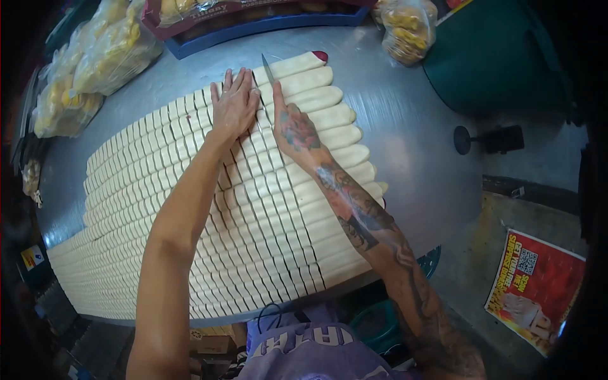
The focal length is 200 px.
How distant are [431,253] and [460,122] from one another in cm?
78.1

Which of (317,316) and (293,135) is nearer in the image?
(293,135)

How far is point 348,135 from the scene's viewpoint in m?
0.448

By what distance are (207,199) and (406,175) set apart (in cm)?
53.2

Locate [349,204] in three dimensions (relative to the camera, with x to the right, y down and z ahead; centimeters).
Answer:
(8.9, 1.9, 31.5)

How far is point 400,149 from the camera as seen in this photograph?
1.653ft

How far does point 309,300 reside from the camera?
0.560 meters

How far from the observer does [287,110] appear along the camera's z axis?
342 mm

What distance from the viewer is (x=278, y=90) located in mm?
361

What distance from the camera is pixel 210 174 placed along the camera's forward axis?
0.314 metres

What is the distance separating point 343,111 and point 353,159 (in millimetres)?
125

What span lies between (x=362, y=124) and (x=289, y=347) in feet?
1.751

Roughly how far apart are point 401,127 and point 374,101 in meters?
0.112

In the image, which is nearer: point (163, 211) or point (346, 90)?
point (163, 211)

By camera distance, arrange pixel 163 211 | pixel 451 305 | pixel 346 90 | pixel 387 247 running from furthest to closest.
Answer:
pixel 451 305 → pixel 346 90 → pixel 387 247 → pixel 163 211

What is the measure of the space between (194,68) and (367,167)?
0.535m

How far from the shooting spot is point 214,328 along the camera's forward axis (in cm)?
132.5

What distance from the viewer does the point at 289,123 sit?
1.108 feet

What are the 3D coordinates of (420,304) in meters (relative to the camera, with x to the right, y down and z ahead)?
(0.177, 0.157, 0.200)

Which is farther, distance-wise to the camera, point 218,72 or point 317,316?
point 317,316

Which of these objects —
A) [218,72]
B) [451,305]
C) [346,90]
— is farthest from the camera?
[451,305]

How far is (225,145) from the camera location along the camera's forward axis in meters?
0.356

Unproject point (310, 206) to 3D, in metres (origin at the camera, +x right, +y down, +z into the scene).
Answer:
(0.036, 0.032, 0.481)
